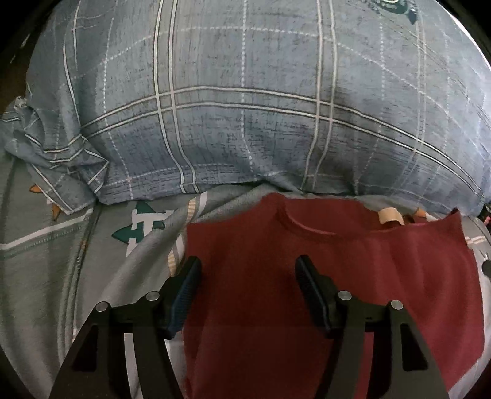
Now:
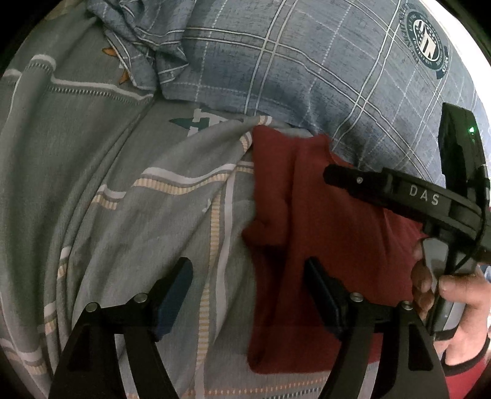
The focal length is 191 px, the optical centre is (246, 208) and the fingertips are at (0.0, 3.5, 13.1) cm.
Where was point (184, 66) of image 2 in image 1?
[105, 166]
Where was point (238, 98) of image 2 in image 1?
[171, 176]
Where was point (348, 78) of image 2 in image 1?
[291, 83]
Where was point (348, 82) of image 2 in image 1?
[292, 91]
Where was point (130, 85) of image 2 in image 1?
[65, 215]
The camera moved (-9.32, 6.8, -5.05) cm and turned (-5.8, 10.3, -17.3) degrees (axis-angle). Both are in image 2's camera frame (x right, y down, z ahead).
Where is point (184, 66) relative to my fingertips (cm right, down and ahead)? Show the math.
Same point in image 1: (105, 166)
Lens distortion: too large to triangulate
Depth by eye ≈ 19.3 cm
Right of the camera ≈ -8.4 cm
Down from the camera ≈ -19.2 cm
Offset = (right, down, depth) − fingertips = (-8.4, -19.2, 19.3) − (0.0, 3.5, 13.1) = (-8.4, -22.7, 6.2) cm
Between the fingers? no
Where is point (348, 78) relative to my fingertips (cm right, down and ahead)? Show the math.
Same point in image 1: (291, 83)
Lens distortion: too large to triangulate
Depth by eye ≈ 18.9 cm
Right of the camera ≈ 14.1 cm
Down from the camera ≈ -18.1 cm
Offset = (right, down, depth) − fingertips = (14.1, -18.1, 18.9) − (0.0, 3.5, 13.1) = (14.1, -21.6, 5.8) cm
Between the fingers? no
